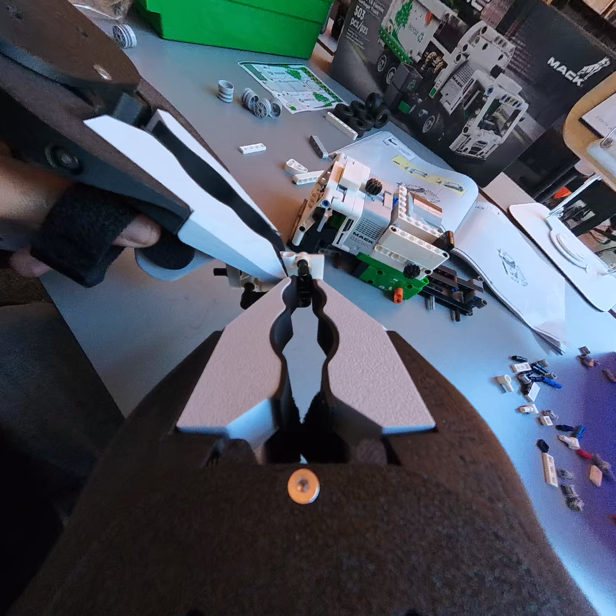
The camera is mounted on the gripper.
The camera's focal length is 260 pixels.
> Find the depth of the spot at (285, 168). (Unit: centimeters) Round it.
Roughly 29 cm from the viewpoint.
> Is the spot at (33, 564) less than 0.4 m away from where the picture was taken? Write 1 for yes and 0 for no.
1
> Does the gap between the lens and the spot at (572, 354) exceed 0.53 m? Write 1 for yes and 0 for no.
0
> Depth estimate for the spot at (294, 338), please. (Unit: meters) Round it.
Somewhere near 0.20 m.
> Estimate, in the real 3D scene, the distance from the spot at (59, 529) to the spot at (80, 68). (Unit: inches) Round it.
~11 in
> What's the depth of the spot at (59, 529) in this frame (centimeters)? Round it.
The camera is 19 cm from the spot at (59, 529).
